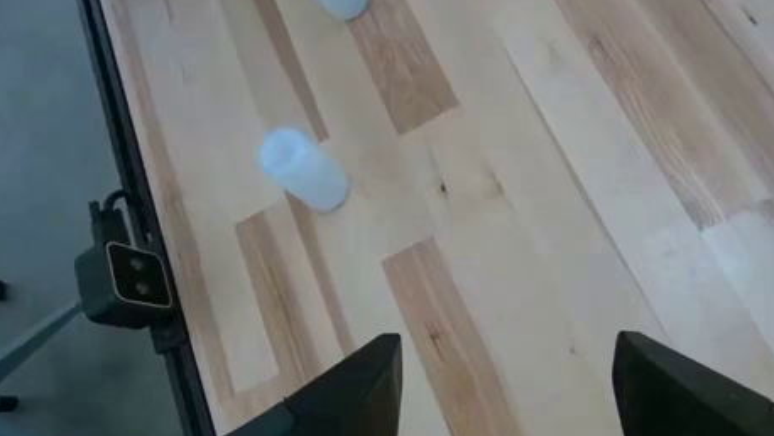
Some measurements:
What forward advance puts the fingertips level with the bottle near (301, 166)? (in m)
Answer:
roughly 0.219 m
Estimate the left/right move needed to align the gripper with the bottle near (301, 166). (in m)
Answer:
0.101 m to the left
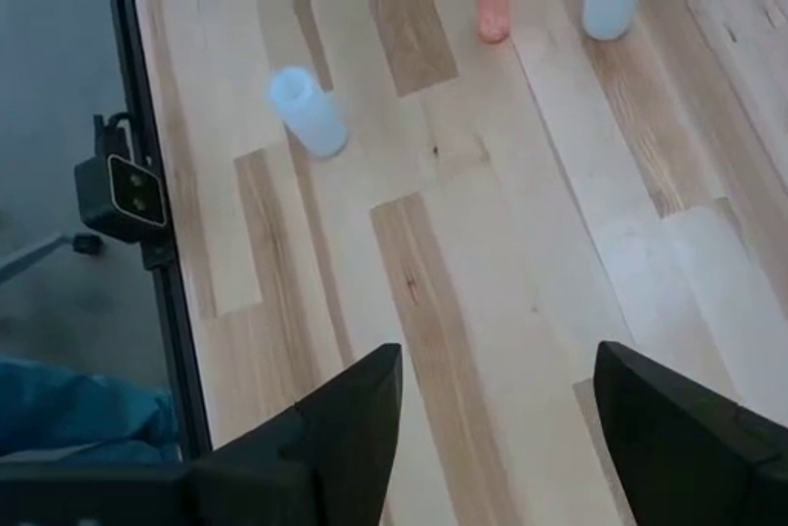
What forward advance puts the fingertips level with the small vial near (303, 102)? (in m)
Answer:
roughly 0.222 m
Estimate the left/right move needed to align the gripper with the small vial near (303, 102). (in m)
Answer:
0.101 m to the left
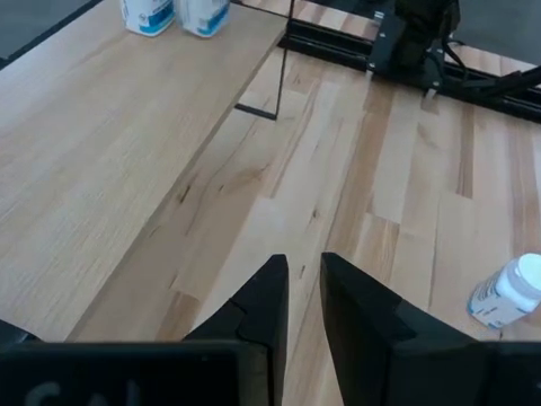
What forward advance puts the fingertips level with the stubby translucent white bottle near (507, 297)? (in m)
Answer:
roughly 0.193 m
Estimate the left/right move needed to align the gripper with the stubby translucent white bottle near (507, 297). (in m)
Answer:
0.212 m to the right
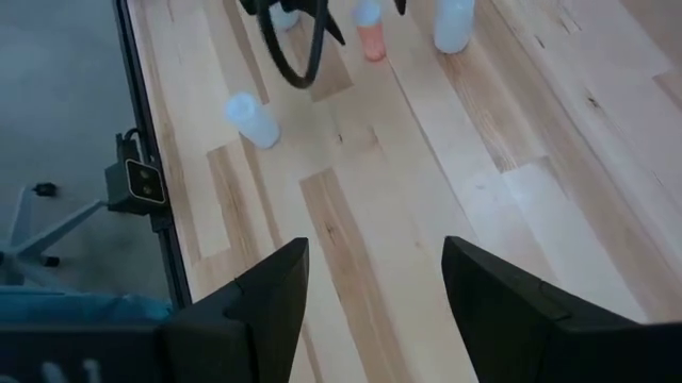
What forward advance puts the fingertips level with the small vial near (247, 115)? (in m)
Answer:
roughly 0.220 m
Estimate the left/right move needed to align the gripper with the small vial near (247, 115). (in m)
Answer:
0.098 m to the left
